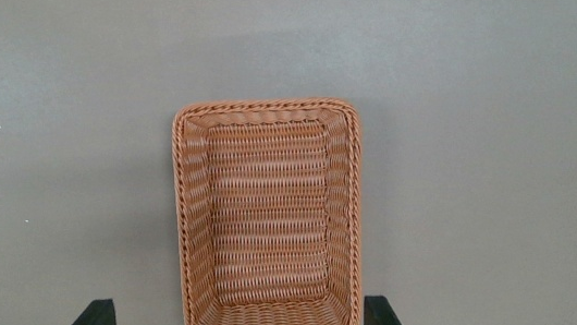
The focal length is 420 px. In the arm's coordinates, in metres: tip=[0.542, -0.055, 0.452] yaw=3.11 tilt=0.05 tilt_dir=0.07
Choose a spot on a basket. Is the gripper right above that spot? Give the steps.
Basket: pixel (267, 170)
Spot straight below the gripper: (272, 155)
Gap right in the image ≈ -0.008 m
Gap up in the image ≈ -0.022 m
Image right, in the arm's axes = (cos(yaw), sin(yaw)) = (cos(3.11), sin(3.11)) = (-1.000, 0.032)
Image up, in the arm's axes = (-sin(yaw), cos(yaw)) = (-0.032, -1.000)
Move = gap right × image right + gap up × image up = -0.008 × (-1.000, 0.032) + (-0.022) × (-0.032, -1.000) = (0.009, 0.022) m
New position = tip + move = (0.542, -0.055) + (0.009, 0.022) = (0.551, -0.033) m
Length of the move = √(0.009² + 0.022²) = 0.024 m
Lined up (within 0.02 m)? 0.024 ≥ 0.02, so no
